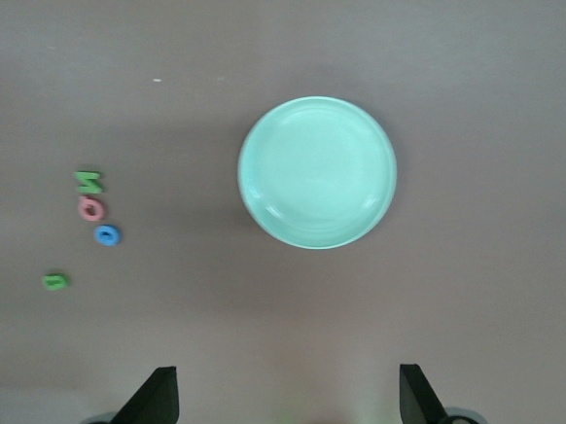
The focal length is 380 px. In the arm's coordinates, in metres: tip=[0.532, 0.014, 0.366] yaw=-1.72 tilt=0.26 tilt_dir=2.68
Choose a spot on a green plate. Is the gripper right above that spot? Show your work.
Green plate: pixel (317, 172)
Going straight down, the gripper lands at: (324, 183)
Offset right in the image ≈ -0.009 m
Offset up in the image ≈ 0.014 m
Image right, in the arm's axes = (cos(yaw), sin(yaw)) = (cos(-1.72), sin(-1.72)) = (-0.149, -0.989)
Image up, in the arm's axes = (-sin(yaw), cos(yaw)) = (0.989, -0.149)
Move = offset right * image right + offset up * image up = -0.009 * (-0.149, -0.989) + 0.014 * (0.989, -0.149) = (0.015, 0.007) m
Goal = tip + move = (0.532, 0.014) + (0.015, 0.007) = (0.547, 0.021) m
Length of the move = sqrt(0.015^2 + 0.007^2) = 0.017 m
Lined up (within 0.02 m)? 0.017 < 0.02, so yes
